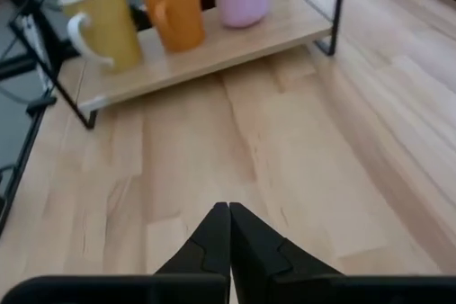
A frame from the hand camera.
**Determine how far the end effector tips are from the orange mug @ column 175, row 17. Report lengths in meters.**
Approximately 0.391 meters.

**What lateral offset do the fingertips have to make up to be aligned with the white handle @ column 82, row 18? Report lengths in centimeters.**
Around 17.7 centimeters left.

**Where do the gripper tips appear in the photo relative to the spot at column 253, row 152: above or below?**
In the photo, the gripper tips are below the spot at column 253, row 152.

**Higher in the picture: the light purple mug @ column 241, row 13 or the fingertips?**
In the picture, the light purple mug @ column 241, row 13 appears higher than the fingertips.

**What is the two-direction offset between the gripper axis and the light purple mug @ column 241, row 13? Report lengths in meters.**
The gripper should go 0.046 meters right and 0.116 meters up.

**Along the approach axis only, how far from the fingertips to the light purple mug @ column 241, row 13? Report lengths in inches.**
15.9 inches or so.

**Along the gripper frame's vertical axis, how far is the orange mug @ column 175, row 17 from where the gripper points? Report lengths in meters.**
The TCP, moving up or down in gripper coordinates to center on the orange mug @ column 175, row 17, needs to go 0.107 meters up.

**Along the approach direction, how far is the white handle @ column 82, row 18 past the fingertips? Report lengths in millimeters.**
About 343 millimeters along the axis.

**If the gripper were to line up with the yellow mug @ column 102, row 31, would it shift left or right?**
Going by the photo, left.

